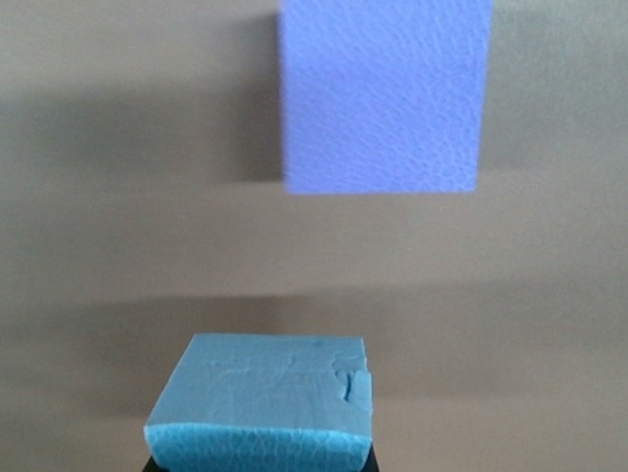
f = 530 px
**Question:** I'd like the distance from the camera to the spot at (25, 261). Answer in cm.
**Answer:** Around 22.9 cm.

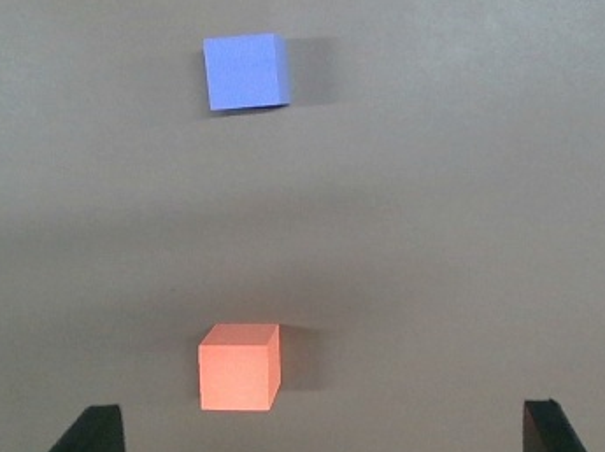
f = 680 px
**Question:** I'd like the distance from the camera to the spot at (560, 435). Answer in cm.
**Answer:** Around 12.7 cm.

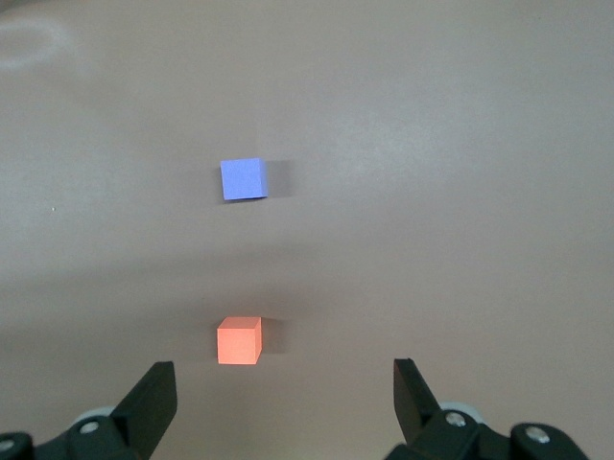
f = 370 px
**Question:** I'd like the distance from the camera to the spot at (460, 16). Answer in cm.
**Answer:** Around 57.9 cm.

